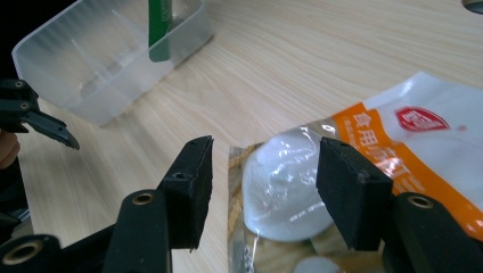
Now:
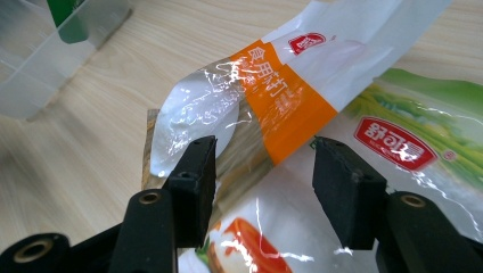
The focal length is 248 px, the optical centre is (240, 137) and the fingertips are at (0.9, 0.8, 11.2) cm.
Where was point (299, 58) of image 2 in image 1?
[418, 140]
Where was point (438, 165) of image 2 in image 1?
out of view
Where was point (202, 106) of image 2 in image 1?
[304, 166]
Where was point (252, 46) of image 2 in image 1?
[355, 108]
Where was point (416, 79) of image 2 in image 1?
out of view
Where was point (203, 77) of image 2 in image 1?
[304, 134]
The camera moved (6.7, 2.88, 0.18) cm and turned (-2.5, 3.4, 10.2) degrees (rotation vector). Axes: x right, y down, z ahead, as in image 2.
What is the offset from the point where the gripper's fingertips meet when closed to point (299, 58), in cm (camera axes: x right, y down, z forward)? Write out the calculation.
Same point in image 1: (418, 140)
Lens distortion: small
Corrected for the turn = (418, 140) rotated by (2.5, -3.4, -10.2) degrees = (394, 100)
Parallax in x = 394 − 299 = 95 px
Pixels from centre = 394 − 240 = 154 px
Depth = (focal length × move right − pixels from centre × move ahead) ÷ parallax = (248 × 6.7 − 154 × 0.18) ÷ 95 = (1661.6 − 27.72) ÷ 95 = 1633.88 ÷ 95 = 17.2 cm
Right of the camera = (x − centre x) × depth ÷ focal length = (299 − 240) × 17.2 ÷ 248 = 4.1 cm
Down from the camera = (y − centre y) × depth ÷ focal length = (58 − 137) × 17.2 ÷ 248 = -5.5 cm
Offset = (right, down, depth) − fingertips = (4.1, -5.5, 17.2) − (0.9, 0.8, 11.2) = (3.2, -6.3, 6.0) cm
Is that point where the fingertips would close? no
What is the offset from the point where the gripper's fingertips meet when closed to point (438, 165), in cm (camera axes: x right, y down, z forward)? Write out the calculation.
Same point in image 1: out of view, so can't triangulate
Depth by eye ≈ 12.3 cm
Right of the camera = (x − centre x) × depth ÷ focal length = (438 − 240) × 12.3 ÷ 248 = 9.8 cm
Down from the camera = (y − centre y) × depth ÷ focal length = (165 − 137) × 12.3 ÷ 248 = 1.4 cm
Offset = (right, down, depth) − fingertips = (9.8, 1.4, 12.3) − (0.9, 0.8, 11.2) = (8.9, 0.6, 1.1) cm
Is that point where the fingertips would close? no
